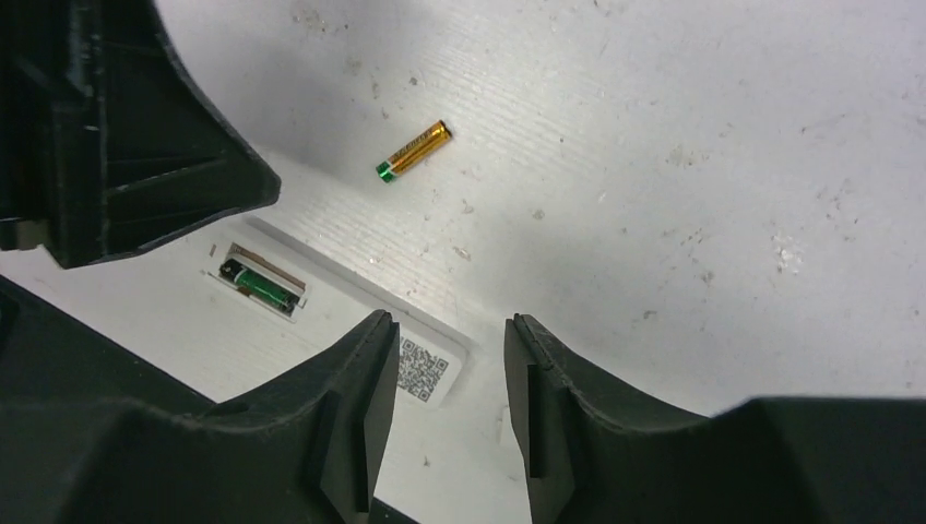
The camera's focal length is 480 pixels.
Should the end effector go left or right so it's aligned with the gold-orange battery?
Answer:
left
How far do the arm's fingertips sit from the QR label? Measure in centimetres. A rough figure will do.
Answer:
10
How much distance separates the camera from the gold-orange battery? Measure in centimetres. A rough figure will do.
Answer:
24
